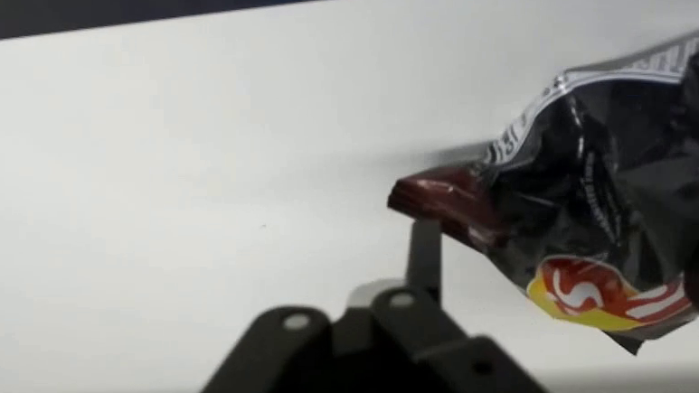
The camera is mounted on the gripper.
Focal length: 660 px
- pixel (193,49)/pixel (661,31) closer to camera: pixel (661,31)
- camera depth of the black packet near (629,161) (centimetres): 14.5
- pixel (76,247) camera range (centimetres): 26.6
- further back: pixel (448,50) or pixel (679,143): pixel (448,50)
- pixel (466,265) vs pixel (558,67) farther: pixel (466,265)
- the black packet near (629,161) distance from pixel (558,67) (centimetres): 3.5
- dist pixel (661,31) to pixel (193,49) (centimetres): 11.9
